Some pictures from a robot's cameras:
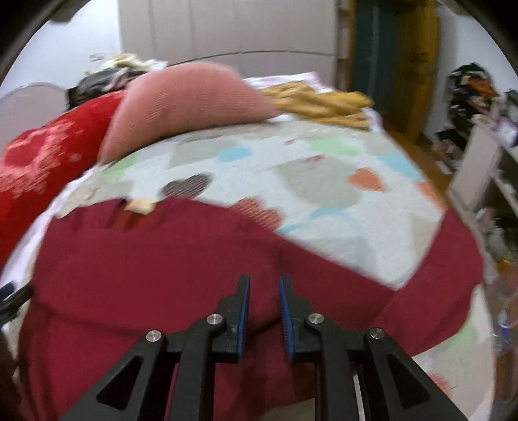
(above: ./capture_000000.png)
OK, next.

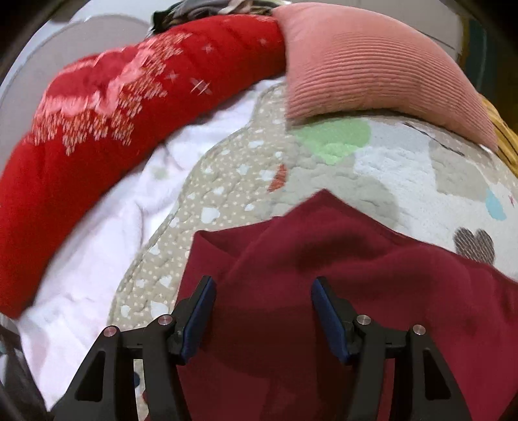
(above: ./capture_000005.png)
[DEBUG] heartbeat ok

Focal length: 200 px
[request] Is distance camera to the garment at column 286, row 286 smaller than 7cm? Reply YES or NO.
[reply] NO
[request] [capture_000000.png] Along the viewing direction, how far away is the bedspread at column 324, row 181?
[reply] 25.0cm
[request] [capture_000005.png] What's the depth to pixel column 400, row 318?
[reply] 10.7cm
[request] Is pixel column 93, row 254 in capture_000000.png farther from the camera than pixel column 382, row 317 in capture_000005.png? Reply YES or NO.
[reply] YES
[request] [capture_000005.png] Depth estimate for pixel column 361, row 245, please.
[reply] 13.3cm
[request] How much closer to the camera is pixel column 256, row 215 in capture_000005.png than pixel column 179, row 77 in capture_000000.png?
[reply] 15.3cm
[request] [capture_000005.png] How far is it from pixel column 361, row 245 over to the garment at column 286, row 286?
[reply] 6.3cm
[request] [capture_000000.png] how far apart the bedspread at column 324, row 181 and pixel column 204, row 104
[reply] 29.8cm
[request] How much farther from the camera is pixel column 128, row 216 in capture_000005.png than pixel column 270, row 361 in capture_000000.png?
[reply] 7.0cm
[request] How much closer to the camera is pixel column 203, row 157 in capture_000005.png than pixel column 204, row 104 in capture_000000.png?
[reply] 13.5cm
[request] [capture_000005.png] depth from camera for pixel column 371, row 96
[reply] 16.8cm
